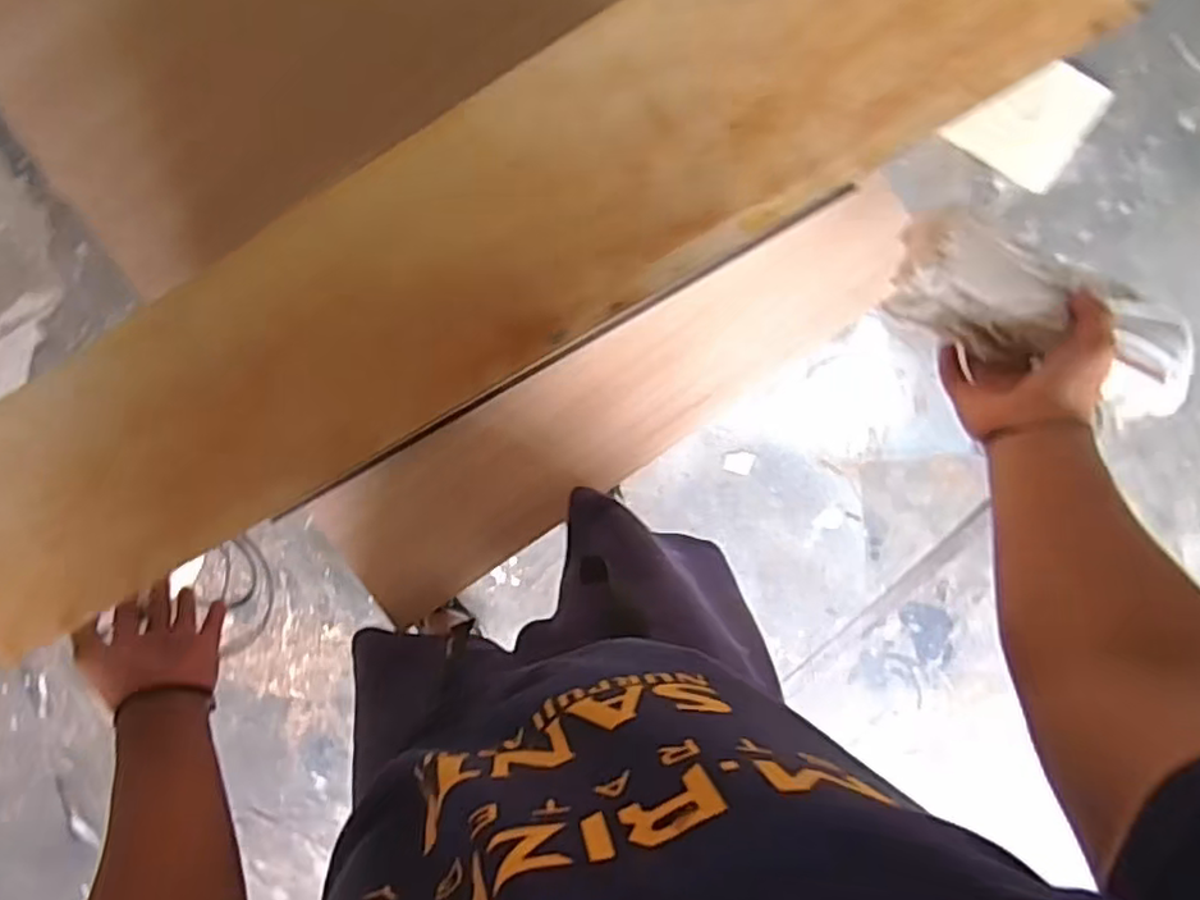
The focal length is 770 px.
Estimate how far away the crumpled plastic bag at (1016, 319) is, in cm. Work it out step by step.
Endpoints: (902, 254), (1189, 387)
Actual size ≈ 22.8 cm
Size in the image = √((1189 - 902)² + (387 - 254)²) = 316 px
Distance from the camera = focal length × actual size / size in the image = 770 × 22.8 / 316 = 55.6 cm
